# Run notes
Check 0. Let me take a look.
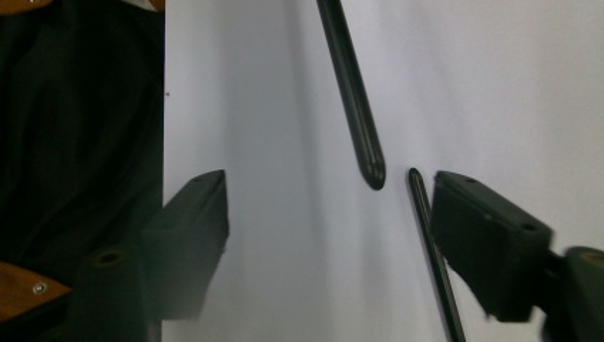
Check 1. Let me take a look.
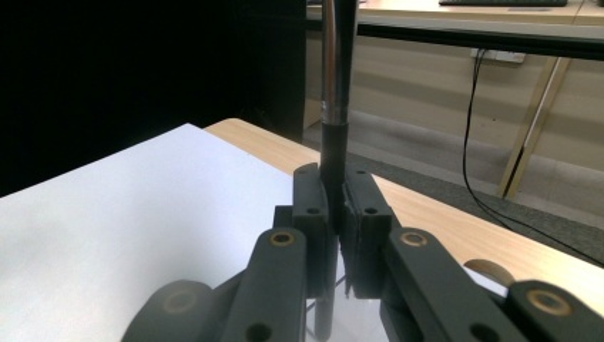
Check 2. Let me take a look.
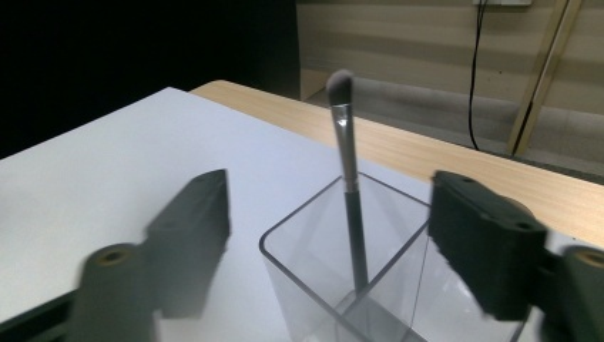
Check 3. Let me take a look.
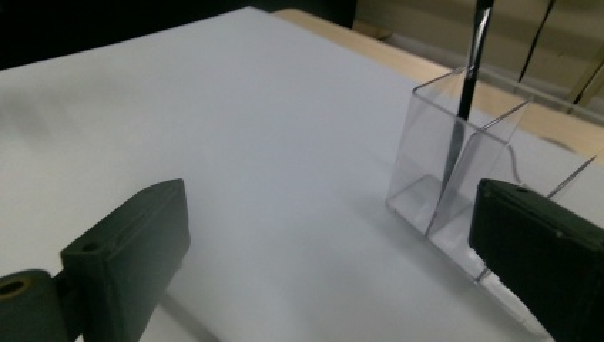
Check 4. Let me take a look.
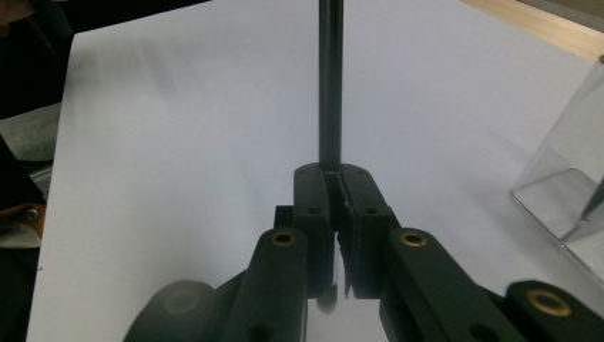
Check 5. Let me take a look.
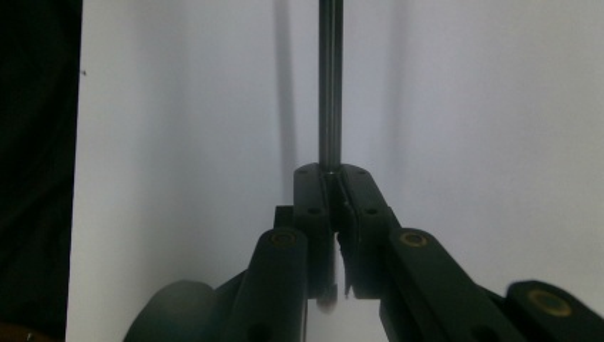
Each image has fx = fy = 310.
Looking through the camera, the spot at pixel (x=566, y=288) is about 155 millimetres away.
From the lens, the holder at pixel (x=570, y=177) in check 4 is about 167 millimetres away.
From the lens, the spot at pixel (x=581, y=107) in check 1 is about 1030 millimetres away.
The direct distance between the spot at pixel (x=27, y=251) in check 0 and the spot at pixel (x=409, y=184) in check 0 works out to 286 millimetres.
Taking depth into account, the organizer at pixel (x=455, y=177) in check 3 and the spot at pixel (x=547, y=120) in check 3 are 62 millimetres apart.
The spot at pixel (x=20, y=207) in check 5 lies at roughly 202 millimetres from the camera.
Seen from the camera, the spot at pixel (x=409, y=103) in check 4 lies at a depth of 283 millimetres.
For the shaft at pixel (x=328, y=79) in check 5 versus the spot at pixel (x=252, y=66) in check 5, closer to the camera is the shaft at pixel (x=328, y=79) in check 5.
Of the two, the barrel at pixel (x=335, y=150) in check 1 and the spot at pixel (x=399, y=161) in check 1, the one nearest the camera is the barrel at pixel (x=335, y=150) in check 1.
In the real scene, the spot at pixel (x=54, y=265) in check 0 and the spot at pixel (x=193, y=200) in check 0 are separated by 252 millimetres, point to point.
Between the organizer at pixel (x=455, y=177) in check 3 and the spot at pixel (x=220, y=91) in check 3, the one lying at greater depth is the spot at pixel (x=220, y=91) in check 3.
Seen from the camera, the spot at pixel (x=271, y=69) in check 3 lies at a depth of 414 millimetres.
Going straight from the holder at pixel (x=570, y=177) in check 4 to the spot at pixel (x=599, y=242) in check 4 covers 37 millimetres.
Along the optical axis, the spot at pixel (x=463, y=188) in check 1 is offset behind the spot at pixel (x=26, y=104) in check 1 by 793 millimetres.
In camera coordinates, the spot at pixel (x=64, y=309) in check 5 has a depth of 236 millimetres.
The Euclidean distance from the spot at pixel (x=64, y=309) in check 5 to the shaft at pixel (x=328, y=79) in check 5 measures 276 millimetres.
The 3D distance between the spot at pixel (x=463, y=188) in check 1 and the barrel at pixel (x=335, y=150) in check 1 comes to 1560 millimetres.
